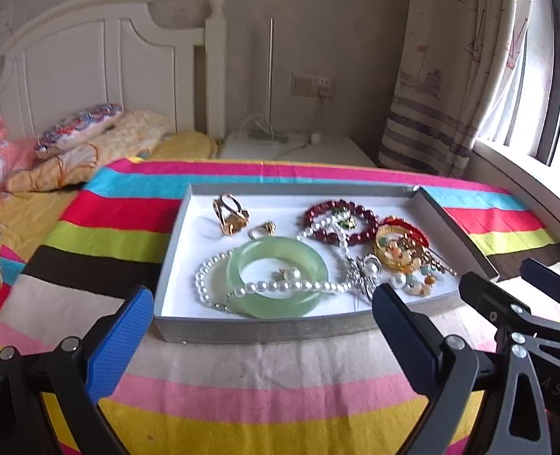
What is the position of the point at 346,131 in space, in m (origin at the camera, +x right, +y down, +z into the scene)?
(0.290, -0.404, 1.059)

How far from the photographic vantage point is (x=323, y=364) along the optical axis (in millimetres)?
158

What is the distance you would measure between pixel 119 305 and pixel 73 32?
1241 mm

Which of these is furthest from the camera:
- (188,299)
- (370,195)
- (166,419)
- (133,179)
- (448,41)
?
(448,41)

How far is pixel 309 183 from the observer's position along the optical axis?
11.60 inches

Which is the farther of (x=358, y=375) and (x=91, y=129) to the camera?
(x=91, y=129)

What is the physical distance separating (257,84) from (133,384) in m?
1.03

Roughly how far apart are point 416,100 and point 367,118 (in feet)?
1.15

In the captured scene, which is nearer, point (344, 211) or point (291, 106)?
point (344, 211)

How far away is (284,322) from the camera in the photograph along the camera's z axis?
15.3 cm

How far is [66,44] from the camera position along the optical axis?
64.9 centimetres

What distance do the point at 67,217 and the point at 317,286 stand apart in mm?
292

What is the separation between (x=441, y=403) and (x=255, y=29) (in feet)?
3.58

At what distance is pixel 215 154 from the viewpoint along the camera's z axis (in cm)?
83.7

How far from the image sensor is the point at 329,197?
0.998 ft

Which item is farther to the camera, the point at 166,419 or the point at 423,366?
the point at 166,419

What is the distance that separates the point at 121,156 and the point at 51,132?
32.7cm

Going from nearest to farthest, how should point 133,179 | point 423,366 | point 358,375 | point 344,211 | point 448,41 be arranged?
1. point 423,366
2. point 358,375
3. point 344,211
4. point 133,179
5. point 448,41

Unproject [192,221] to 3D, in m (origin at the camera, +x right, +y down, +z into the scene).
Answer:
(-0.090, -0.005, 0.261)

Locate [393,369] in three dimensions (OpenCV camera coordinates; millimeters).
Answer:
(80, 99, 154)

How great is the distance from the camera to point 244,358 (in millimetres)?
158

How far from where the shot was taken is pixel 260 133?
0.94m

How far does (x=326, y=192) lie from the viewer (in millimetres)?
302
